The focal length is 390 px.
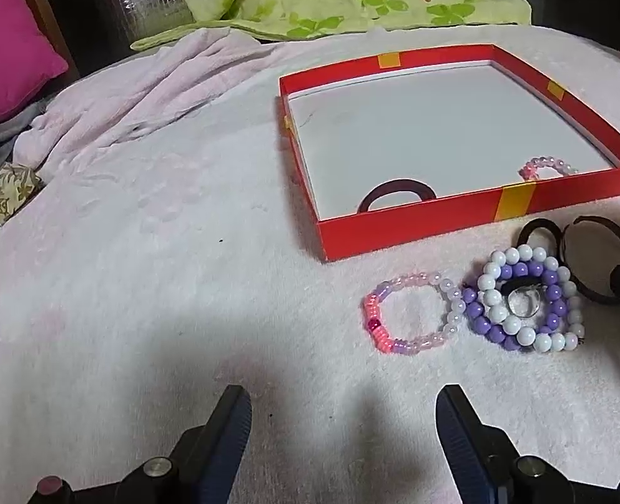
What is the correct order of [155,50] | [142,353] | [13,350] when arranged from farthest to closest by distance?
[155,50], [13,350], [142,353]

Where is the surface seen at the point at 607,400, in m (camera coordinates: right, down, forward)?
(0.150, 0.072, 0.140)

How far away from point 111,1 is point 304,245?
1.03m

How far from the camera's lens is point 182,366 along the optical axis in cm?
21.1

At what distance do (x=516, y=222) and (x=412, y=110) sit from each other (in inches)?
6.57

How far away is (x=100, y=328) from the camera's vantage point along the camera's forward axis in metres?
0.25

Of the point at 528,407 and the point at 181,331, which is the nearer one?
the point at 528,407

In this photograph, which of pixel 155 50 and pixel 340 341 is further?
pixel 155 50

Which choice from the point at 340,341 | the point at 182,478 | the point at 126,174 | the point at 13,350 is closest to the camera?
the point at 182,478

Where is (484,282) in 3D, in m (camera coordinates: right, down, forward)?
(0.090, 0.015, 0.185)

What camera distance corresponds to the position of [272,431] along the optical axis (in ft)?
0.57

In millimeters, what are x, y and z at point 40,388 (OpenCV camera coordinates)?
(-206, 94, 223)

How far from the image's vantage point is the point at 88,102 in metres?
0.53

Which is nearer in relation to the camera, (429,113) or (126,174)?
(429,113)

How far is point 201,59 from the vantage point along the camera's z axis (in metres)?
0.52

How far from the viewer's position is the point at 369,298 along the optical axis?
210 mm

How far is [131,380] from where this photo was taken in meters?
0.21

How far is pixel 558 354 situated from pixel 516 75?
34.3cm

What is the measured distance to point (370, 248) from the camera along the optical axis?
232 millimetres

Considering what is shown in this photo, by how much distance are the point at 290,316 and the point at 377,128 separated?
19.7 cm

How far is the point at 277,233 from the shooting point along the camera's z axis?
0.889 feet

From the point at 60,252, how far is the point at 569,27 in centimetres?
134.6

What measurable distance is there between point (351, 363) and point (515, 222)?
0.471 ft
